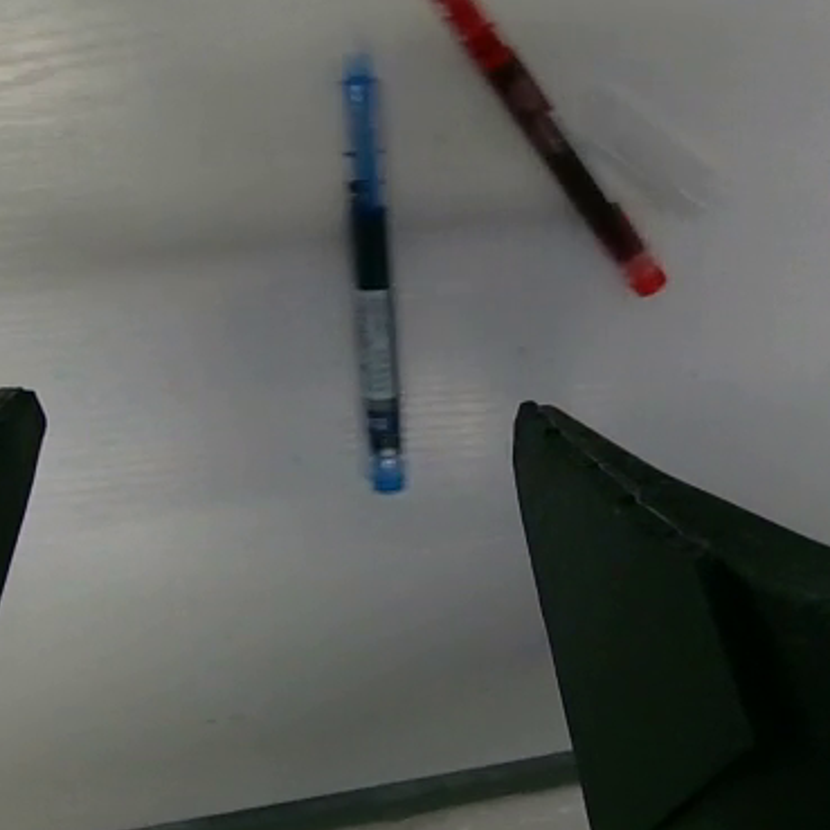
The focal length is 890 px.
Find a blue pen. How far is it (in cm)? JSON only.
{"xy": [363, 151], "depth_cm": 22.2}
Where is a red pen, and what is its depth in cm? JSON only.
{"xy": [493, 57], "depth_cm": 21.8}
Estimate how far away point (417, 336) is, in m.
0.238
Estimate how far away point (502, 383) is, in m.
0.245
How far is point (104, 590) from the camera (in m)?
0.244
